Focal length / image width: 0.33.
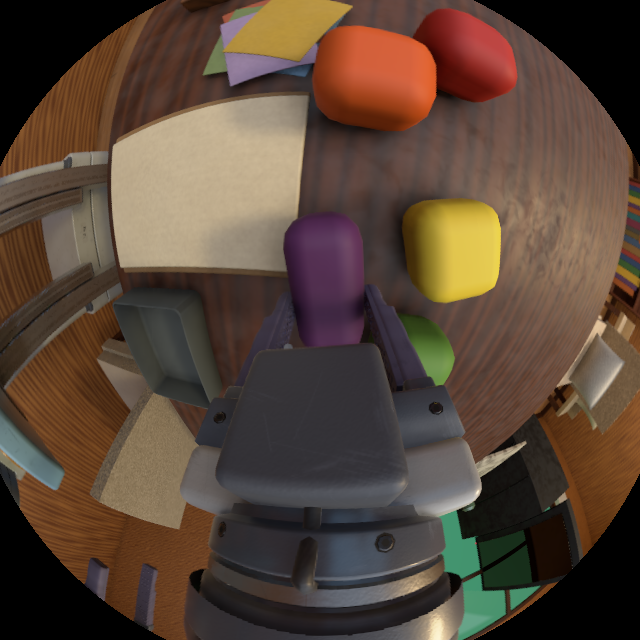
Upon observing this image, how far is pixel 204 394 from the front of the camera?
30.1 centimetres

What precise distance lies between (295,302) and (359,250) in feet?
0.184

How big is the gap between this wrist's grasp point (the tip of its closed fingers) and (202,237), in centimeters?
14.7

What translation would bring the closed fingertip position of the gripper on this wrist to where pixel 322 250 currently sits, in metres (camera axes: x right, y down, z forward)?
(-0.006, -0.023, -0.047)

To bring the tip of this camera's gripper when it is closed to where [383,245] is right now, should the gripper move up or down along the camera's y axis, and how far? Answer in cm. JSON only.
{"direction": "up", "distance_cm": 5.7}

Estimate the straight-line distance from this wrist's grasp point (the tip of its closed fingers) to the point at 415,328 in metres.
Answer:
0.090

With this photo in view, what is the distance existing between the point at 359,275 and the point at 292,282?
0.044 metres

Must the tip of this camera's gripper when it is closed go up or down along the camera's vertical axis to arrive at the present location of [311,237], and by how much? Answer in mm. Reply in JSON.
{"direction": "up", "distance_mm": 30}

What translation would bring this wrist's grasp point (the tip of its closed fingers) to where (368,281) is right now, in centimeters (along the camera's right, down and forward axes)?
(4.4, -2.3, 5.3)

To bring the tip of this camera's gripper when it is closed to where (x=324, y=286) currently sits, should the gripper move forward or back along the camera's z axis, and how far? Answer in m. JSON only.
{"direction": "back", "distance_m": 0.035}

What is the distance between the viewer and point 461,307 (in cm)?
23.2

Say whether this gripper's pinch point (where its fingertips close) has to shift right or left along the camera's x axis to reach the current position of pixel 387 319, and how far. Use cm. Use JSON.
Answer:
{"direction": "right", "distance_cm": 3.0}

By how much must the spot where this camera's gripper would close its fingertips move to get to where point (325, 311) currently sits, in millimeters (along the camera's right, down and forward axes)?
(-3, 12, -25)

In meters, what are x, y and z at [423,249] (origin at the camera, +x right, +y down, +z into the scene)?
(0.079, -0.054, 0.143)

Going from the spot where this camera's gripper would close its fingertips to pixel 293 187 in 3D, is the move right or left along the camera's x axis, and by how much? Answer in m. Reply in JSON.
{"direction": "left", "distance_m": 0.031}

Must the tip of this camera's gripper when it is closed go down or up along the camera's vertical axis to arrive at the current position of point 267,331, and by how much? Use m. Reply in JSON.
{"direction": "down", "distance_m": 0.024}

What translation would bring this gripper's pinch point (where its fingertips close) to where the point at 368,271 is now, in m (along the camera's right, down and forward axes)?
(0.043, -0.033, 0.047)

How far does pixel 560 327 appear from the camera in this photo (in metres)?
0.242

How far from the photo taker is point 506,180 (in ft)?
0.462

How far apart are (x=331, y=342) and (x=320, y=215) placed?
0.292 feet
